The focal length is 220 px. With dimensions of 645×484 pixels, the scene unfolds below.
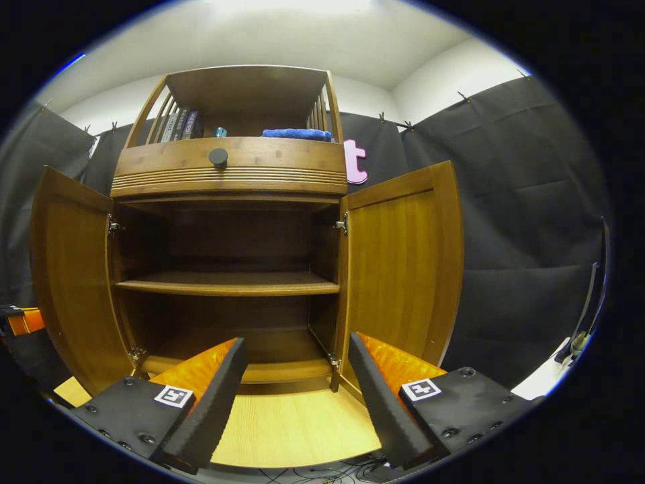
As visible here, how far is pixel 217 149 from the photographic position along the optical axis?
36.5cm

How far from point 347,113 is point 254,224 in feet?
3.583

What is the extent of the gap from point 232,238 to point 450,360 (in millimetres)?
1266

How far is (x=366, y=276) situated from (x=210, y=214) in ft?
2.190

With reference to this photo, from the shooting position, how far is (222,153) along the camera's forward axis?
0.369m

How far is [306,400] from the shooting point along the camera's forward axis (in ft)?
1.497

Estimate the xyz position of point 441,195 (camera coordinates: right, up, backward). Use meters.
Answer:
(0.160, 0.070, -0.248)

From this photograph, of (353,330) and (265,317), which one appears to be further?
(265,317)

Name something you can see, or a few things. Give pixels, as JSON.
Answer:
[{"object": "light wooden table", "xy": [289, 423]}]

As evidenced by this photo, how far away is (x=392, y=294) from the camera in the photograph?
0.345 m

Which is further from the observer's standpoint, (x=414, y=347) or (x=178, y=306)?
(x=178, y=306)

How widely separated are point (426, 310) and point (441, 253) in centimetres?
9.4

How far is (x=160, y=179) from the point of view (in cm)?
35.4

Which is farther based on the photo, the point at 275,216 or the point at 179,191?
the point at 275,216

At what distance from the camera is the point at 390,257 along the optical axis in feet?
1.169

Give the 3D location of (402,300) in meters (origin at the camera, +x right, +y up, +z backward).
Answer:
(0.132, -0.104, -0.320)

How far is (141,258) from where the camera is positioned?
47.7 cm

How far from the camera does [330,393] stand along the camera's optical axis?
497 mm
